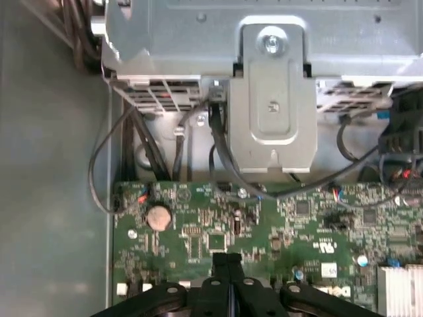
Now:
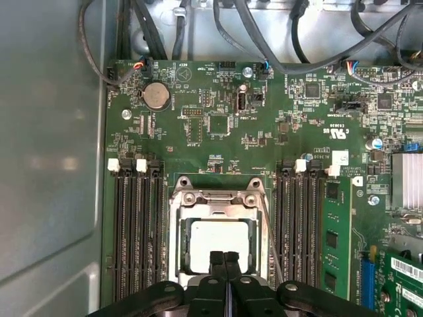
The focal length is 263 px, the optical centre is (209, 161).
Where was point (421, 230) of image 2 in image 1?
out of view
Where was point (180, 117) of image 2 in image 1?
[181, 236]
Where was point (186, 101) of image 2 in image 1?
[186, 220]
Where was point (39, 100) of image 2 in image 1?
[58, 279]
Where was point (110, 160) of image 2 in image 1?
[118, 283]
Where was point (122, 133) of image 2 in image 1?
[128, 250]
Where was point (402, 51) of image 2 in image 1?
[385, 164]
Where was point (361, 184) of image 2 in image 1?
[348, 294]
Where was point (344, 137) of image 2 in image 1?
[332, 250]
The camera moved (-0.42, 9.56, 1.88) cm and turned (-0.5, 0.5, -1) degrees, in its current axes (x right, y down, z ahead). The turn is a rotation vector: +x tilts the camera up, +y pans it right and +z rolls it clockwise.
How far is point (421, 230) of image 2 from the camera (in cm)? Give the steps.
In image 1: out of view, so can't triangulate
Depth ≈ 20.3 cm
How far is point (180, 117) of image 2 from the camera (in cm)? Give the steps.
In image 1: (181, 236)
Lens distortion: small
Corrected for the turn = (181, 236) rotated by (0.5, -0.5, 1) degrees = (177, 233)
Disparity in y = 233 - 117 = 116 px
Pixels from centre = 233 - 161 = 72 px
Depth = (focal length · move down - pixels from centre · move ahead) / disparity = (263 · 9.56 - 72 · 1.88) / 116 = (2514.28 - 135.36) / 116 = 2378.92 / 116 = 20.5 cm
